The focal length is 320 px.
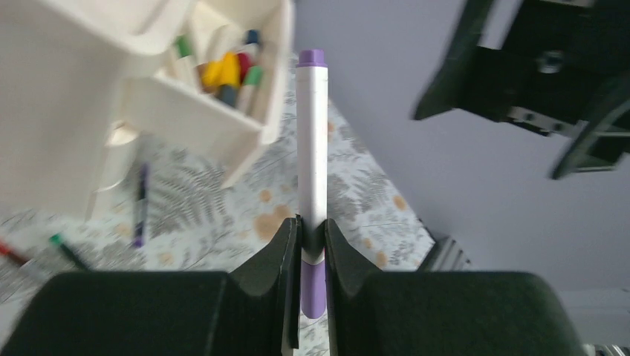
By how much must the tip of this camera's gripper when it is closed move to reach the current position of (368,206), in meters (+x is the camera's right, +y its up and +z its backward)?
(0.111, -0.034, -0.518)

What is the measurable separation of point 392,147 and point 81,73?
68.8 cm

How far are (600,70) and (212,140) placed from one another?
282 millimetres

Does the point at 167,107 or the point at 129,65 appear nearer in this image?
the point at 129,65

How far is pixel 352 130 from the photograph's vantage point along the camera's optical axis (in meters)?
0.777

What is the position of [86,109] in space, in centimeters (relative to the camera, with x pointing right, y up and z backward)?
(-16.1, 5.1, -22.2)

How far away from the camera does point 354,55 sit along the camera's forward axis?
791 millimetres

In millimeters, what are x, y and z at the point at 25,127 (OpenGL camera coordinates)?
(-216, 40, -235)

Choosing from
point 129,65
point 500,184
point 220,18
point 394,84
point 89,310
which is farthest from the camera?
point 394,84

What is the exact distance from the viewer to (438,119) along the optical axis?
28.76 inches

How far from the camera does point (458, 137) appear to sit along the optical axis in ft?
2.360

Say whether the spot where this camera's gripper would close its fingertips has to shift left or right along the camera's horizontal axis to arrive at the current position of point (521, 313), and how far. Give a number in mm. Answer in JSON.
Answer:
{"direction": "right", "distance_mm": 22}

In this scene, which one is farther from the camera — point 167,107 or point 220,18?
point 220,18

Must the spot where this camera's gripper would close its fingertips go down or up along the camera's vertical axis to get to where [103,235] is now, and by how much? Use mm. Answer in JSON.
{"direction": "down", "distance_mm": 42}

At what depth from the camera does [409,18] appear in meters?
0.691

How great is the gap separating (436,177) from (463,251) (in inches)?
8.01

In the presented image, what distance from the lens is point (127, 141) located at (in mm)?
263

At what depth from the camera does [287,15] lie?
384 mm

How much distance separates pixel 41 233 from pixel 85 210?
0.154 ft

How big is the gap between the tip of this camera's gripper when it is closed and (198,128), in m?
0.159

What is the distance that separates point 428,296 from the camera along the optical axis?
0.107 feet

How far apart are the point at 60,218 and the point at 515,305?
42.7cm

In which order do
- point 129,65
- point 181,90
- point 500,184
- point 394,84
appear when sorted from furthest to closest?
point 394,84
point 500,184
point 181,90
point 129,65

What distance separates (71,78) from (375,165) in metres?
0.634

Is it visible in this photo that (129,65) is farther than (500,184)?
No

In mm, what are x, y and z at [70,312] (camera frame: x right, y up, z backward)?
(-25, -13, -32)

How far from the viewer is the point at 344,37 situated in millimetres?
789
